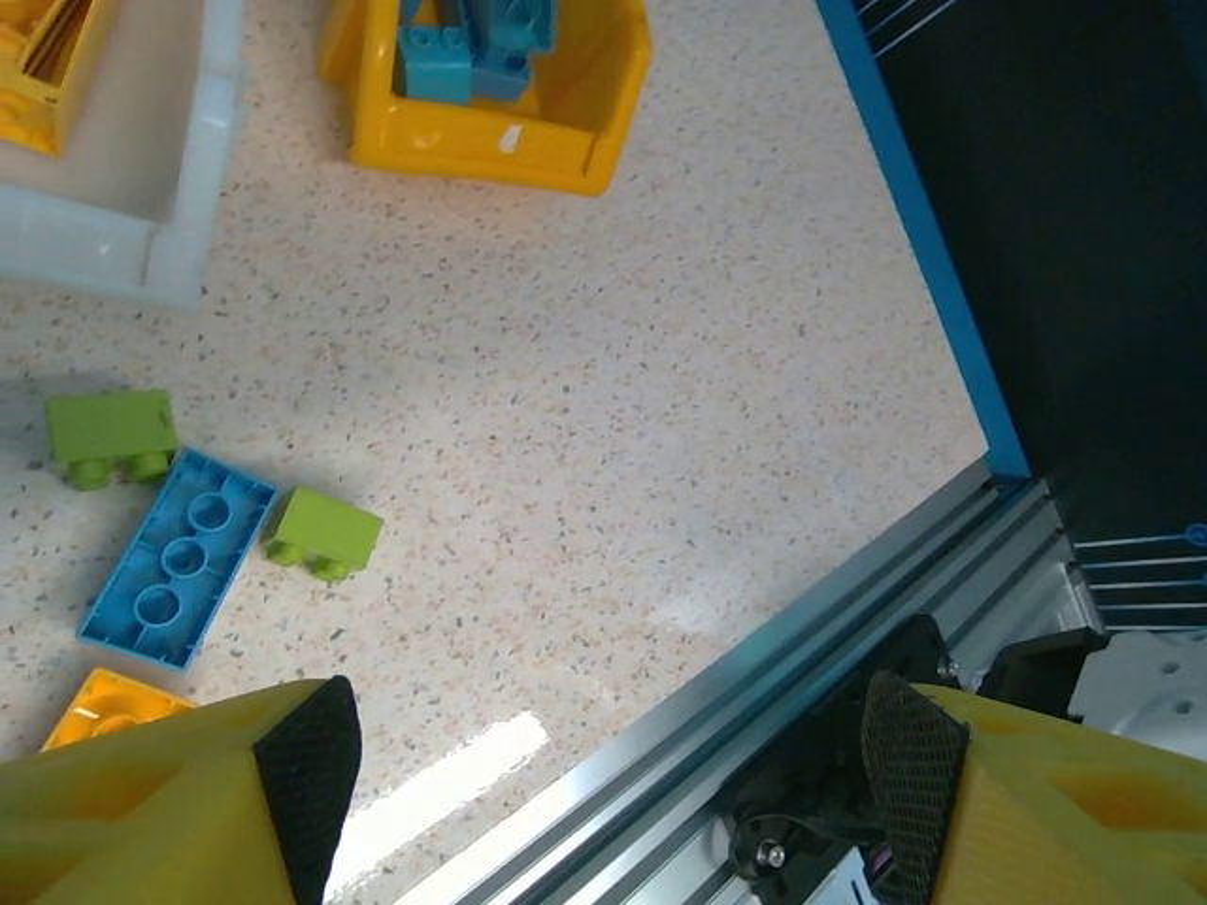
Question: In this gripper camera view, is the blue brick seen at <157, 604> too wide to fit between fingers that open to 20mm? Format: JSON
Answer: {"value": true}

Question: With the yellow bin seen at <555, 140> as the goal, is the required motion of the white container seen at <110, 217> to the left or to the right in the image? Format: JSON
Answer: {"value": "right"}

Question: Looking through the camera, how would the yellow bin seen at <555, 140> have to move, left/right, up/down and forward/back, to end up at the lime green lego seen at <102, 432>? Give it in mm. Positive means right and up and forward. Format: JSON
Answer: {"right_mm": -128, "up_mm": -130, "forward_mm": -104}

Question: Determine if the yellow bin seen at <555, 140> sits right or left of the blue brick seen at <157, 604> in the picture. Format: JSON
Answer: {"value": "right"}

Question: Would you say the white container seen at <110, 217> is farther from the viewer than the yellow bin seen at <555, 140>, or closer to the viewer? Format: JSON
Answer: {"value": "closer"}

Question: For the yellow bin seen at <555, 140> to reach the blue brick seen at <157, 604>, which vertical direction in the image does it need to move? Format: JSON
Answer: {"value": "down"}

